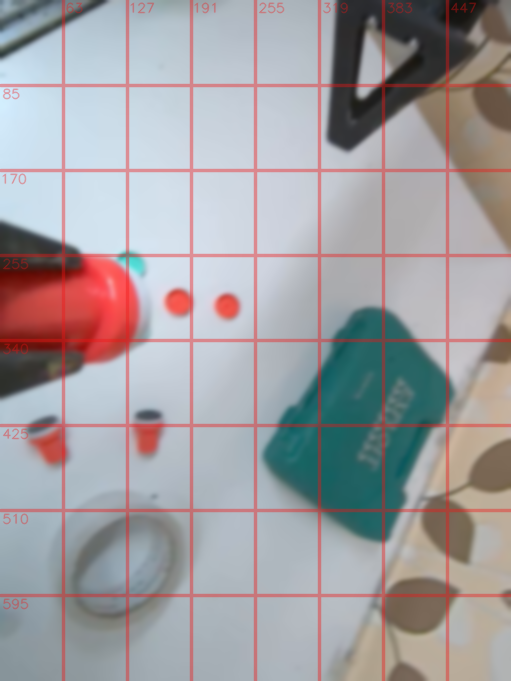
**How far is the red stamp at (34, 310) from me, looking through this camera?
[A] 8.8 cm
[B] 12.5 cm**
[A] 8.8 cm

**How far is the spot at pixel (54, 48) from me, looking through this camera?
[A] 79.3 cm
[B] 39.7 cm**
[B] 39.7 cm

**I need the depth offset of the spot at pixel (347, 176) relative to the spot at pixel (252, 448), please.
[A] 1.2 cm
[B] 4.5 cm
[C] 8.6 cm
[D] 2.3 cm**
[C] 8.6 cm

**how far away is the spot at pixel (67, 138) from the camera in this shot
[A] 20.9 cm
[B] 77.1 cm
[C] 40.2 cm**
[C] 40.2 cm

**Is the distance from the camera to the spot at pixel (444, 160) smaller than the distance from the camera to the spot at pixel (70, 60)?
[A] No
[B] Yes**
[A] No

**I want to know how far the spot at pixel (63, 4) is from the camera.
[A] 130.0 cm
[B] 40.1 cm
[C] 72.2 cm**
[B] 40.1 cm

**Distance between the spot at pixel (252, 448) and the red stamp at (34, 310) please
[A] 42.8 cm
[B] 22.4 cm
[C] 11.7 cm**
[A] 42.8 cm

